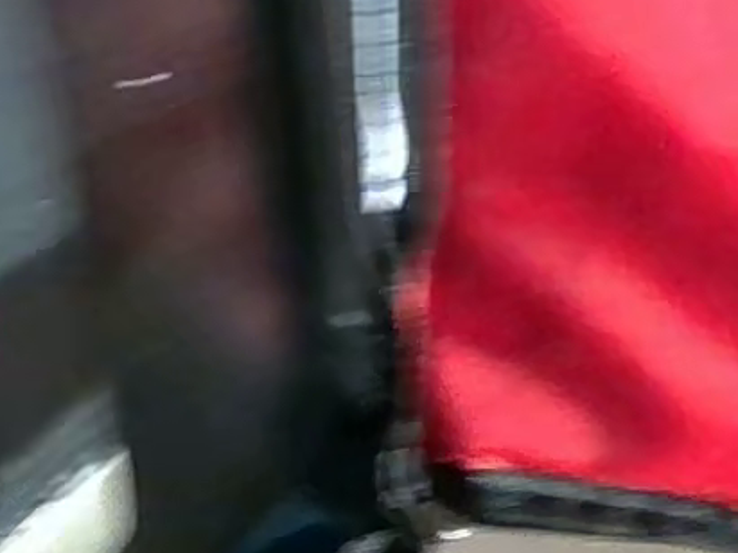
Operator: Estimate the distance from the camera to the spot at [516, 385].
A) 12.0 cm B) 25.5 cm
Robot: B) 25.5 cm
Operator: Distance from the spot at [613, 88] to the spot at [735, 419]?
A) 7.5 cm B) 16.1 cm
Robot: A) 7.5 cm
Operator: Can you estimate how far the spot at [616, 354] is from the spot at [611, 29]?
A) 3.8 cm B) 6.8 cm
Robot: B) 6.8 cm
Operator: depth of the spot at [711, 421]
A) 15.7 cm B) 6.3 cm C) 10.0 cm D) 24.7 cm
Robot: D) 24.7 cm
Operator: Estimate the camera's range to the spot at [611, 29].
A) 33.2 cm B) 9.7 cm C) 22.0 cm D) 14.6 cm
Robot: C) 22.0 cm
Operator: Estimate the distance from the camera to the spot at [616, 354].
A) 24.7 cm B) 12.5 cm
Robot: A) 24.7 cm
